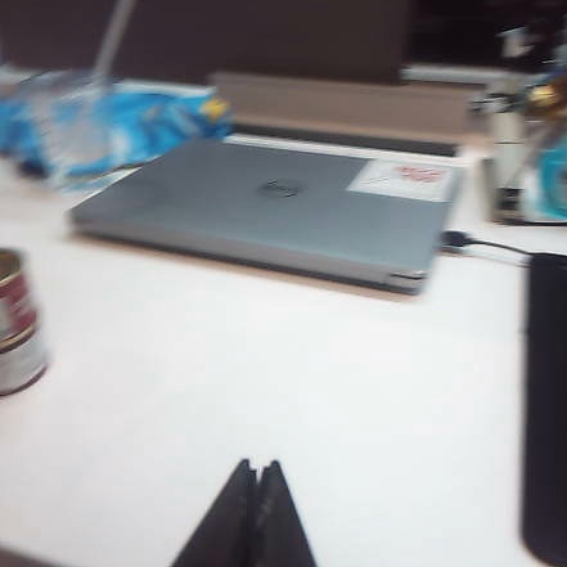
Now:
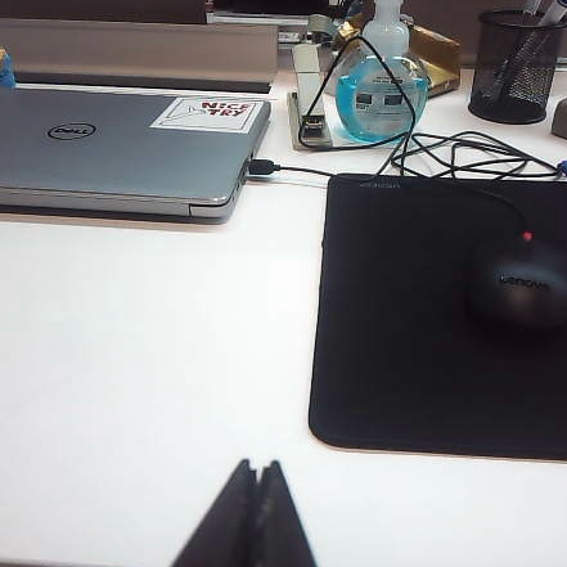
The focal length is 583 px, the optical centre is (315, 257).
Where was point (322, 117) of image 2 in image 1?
[520, 191]
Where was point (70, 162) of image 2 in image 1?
[279, 220]
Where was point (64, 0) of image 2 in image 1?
[274, 60]
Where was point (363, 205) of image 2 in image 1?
[565, 291]
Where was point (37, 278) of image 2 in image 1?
[251, 330]
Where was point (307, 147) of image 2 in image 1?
[500, 219]
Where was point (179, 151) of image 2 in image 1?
[377, 216]
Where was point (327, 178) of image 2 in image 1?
[522, 255]
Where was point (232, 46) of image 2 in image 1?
[424, 109]
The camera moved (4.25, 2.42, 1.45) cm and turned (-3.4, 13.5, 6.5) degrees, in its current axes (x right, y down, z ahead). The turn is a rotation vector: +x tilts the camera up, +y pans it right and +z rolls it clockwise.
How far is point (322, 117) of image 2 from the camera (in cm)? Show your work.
Same point in image 1: (520, 191)
Lens distortion: small
Without the rotation = (520, 191) rotated by (3.4, -13.5, -6.5) degrees = (366, 146)
Parallax in x = 366 - 322 = 44 px
Pixels from centre = 366 - 315 = 51 px
Depth = (focal length · move right - pixels from centre · move ahead) / parallax = (583 · 4.25 - 51 · 1.45) / 44 = (2477.75 - 73.95) / 44 = 2403.8 / 44 = 54.6 cm
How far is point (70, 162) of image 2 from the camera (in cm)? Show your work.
Same point in image 1: (279, 220)
Lens distortion: small
Without the rotation = (279, 220) rotated by (3.4, -13.5, -6.5) degrees = (130, 195)
Parallax in x = 130 - 70 = 60 px
Pixels from centre = 130 - 315 = -185 px
Depth = (focal length · move right - pixels from centre · move ahead) / parallax = (583 · 4.25 - (-185) · 1.45) / 60 = (2477.75 - (-268.25)) / 60 = 2746 / 60 = 45.8 cm
